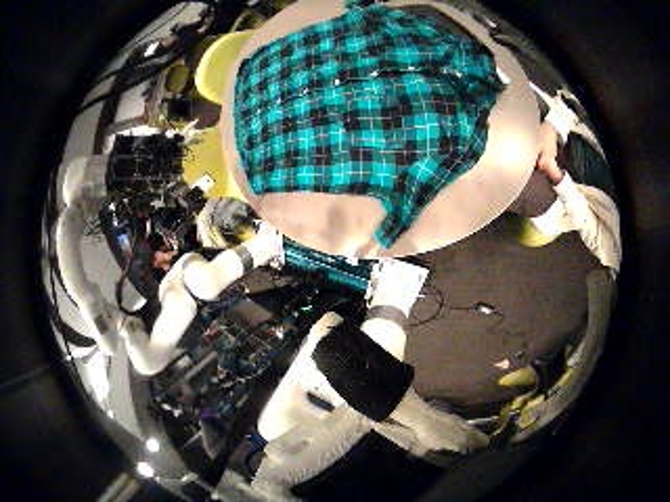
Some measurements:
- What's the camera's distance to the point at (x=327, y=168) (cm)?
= 31.1
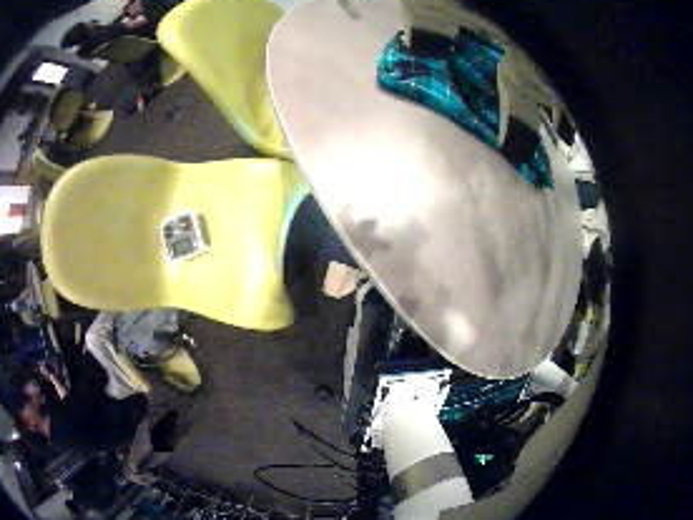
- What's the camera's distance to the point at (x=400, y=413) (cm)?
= 24.0
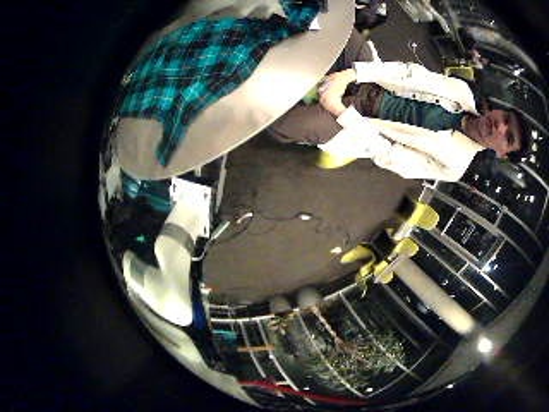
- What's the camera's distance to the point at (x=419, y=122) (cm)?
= 42.1
